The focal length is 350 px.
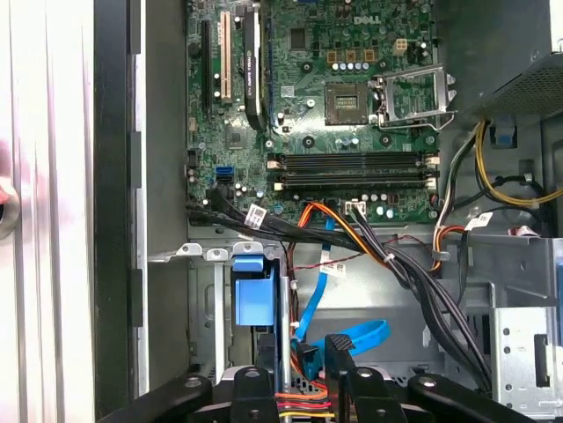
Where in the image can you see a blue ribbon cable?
[355, 338]

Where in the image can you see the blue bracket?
(249,300)

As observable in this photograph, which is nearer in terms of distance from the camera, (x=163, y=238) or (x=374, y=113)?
(x=163, y=238)

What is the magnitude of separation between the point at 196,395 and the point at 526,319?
7.16 inches

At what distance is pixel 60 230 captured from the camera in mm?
369

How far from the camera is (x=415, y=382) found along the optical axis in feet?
0.363

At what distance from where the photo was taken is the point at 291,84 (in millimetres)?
345

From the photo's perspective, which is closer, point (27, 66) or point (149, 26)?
point (149, 26)

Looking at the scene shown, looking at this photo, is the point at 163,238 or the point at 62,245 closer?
the point at 163,238

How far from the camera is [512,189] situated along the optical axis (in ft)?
1.123

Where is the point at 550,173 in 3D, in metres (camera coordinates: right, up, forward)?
(0.264, 0.041, 0.337)

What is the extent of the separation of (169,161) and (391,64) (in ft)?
0.770

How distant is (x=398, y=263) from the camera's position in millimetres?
281

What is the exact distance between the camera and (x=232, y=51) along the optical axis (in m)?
0.343

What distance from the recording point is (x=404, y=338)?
1.149 ft

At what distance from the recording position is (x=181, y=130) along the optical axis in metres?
0.319

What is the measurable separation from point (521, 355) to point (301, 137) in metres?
0.244

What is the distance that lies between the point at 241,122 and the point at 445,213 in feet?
0.703

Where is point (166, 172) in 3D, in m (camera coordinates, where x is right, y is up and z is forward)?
(-0.081, 0.031, 0.250)
